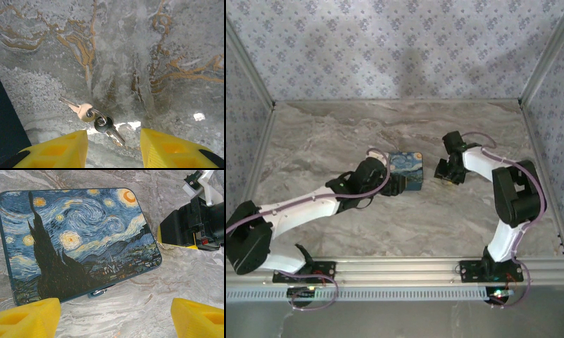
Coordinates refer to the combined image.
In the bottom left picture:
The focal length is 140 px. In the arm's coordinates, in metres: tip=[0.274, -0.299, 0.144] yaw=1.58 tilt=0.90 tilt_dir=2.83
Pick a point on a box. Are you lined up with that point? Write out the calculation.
Box: pixel (77, 240)
Spot straight below the gripper: (84, 308)
Offset right in the picture ≈ -0.026 m
Offset up in the picture ≈ 0.070 m
Picture right, in the arm's axes = (cos(yaw), sin(yaw)) = (cos(1.58), sin(1.58)) = (-0.009, 1.000)
Picture up, in the arm's axes = (-sin(yaw), cos(yaw)) = (-1.000, -0.009)
Move = offset right × picture right + offset up × picture up = -0.026 × (-0.009, 1.000) + 0.070 × (-1.000, -0.009) = (-0.070, -0.027) m
Goal = tip + move = (0.274, -0.299) + (-0.070, -0.027) = (0.204, -0.326) m
Distance to move = √((-0.070)² + (-0.027)²) = 0.075 m
Lined up (within 0.02 m)? 0.075 ≥ 0.02, so no
